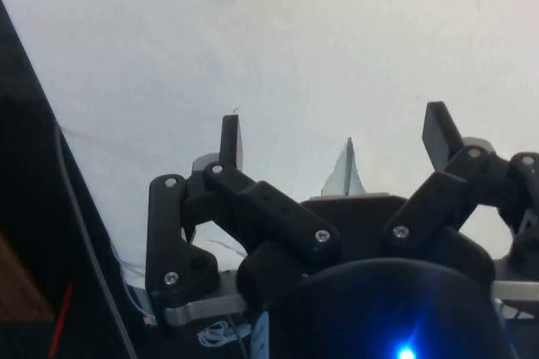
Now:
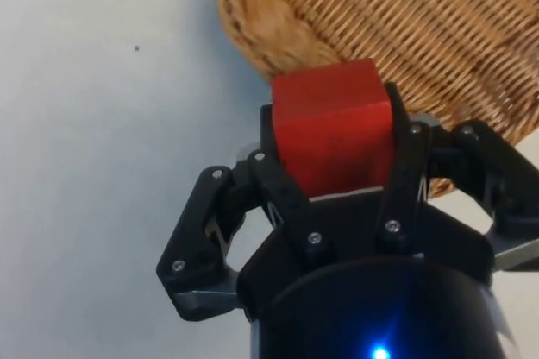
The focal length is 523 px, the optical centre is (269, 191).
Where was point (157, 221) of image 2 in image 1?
out of view
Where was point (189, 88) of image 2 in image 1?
out of view
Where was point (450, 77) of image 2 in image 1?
out of view
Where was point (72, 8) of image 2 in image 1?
out of view
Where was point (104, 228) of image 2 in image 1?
out of view
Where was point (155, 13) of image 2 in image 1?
out of view
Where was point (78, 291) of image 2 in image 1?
out of view
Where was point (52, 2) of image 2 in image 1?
out of view
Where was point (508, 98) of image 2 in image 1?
out of view
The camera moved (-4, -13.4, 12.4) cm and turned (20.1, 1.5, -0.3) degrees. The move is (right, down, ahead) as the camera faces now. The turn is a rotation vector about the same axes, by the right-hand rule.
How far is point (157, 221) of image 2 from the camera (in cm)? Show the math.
Match in image 1: out of view, so can't triangulate
Depth: about 41.6 cm
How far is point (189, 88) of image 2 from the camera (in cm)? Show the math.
Match in image 1: out of view, so can't triangulate
Depth: about 36.6 cm
